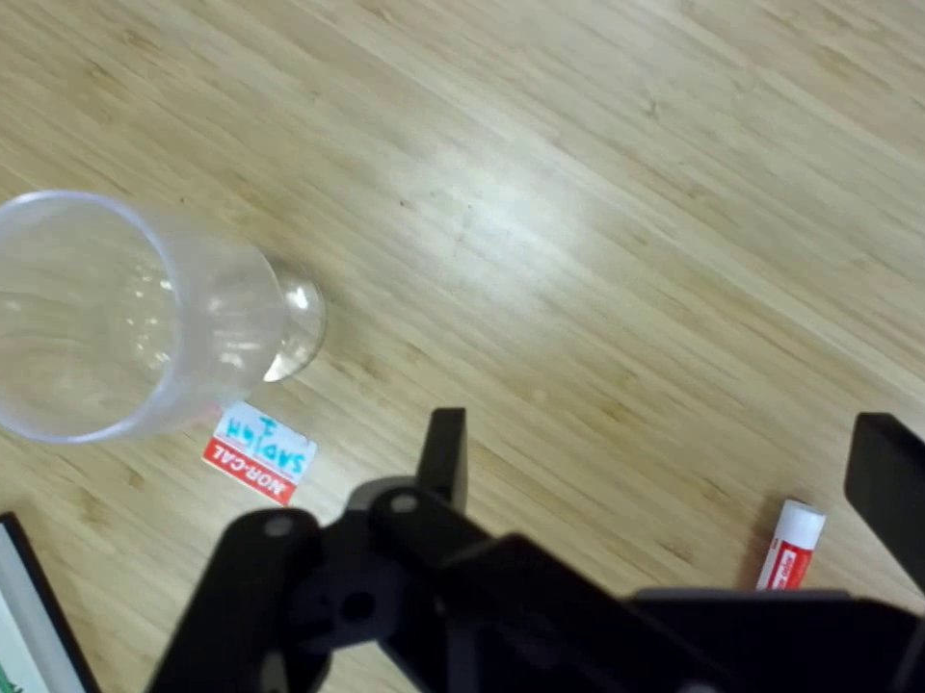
- With the gripper opened to 0.11 meters, will the white-and-red rectangular sticker at 257,450 fit between the fingers? Answer yes or no.
= Yes
